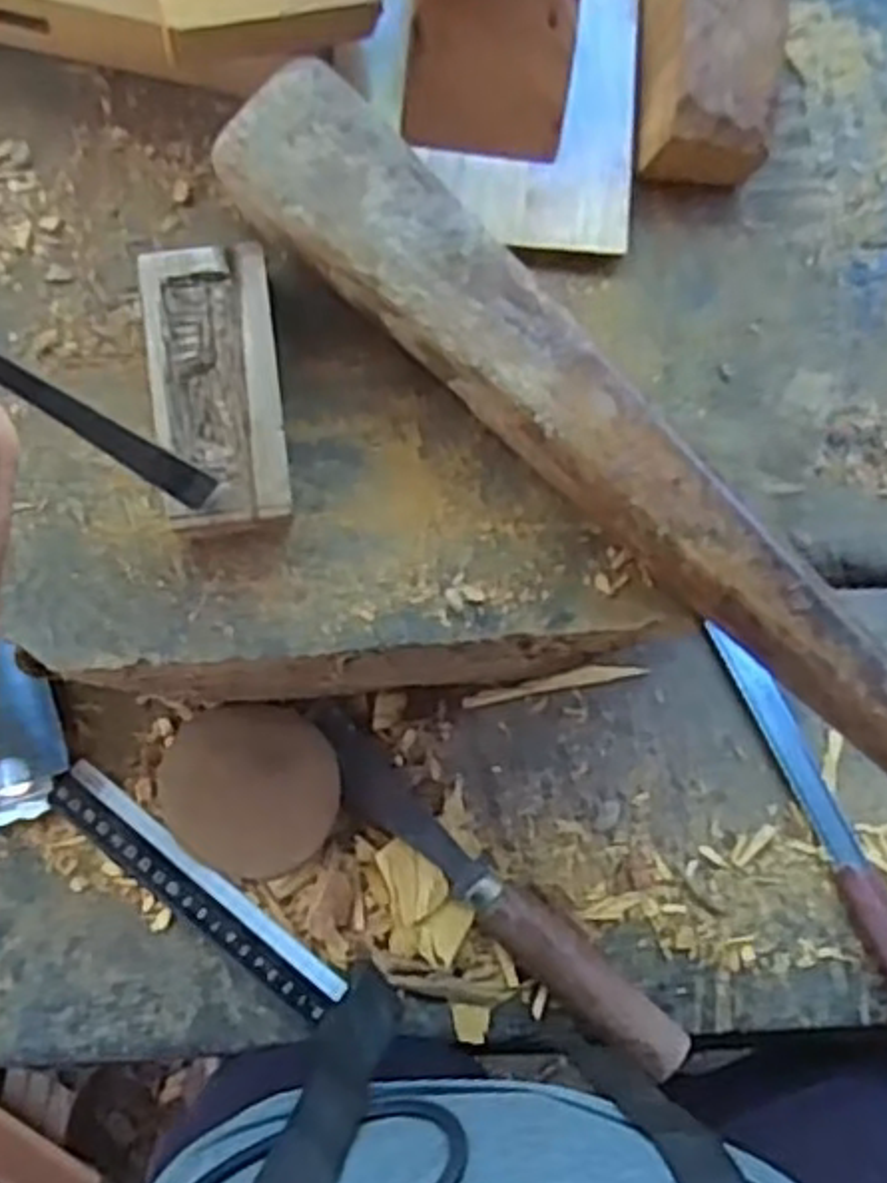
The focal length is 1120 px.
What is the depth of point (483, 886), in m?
0.577
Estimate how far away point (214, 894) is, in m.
0.602
